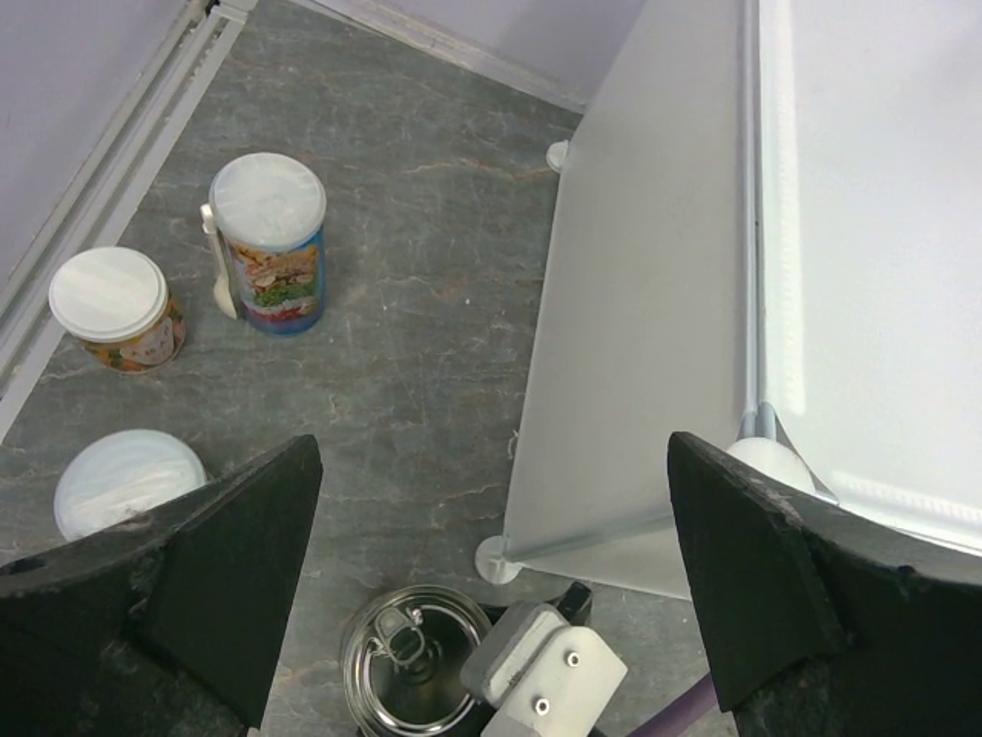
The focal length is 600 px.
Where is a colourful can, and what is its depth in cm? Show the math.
Pixel: (267, 200)
Opposite edges: (226, 256), (322, 230)
Span in pixels = sqrt((322 - 226)^2 + (256 - 230)^2) = 99 px
Physical span ≈ 6.4 cm
Depth = focal length * physical span / span in pixels = 600 * 6.4 / 99 = 38.8 cm
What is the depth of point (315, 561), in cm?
42.6
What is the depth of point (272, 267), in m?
0.379
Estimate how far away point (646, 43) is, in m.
0.424
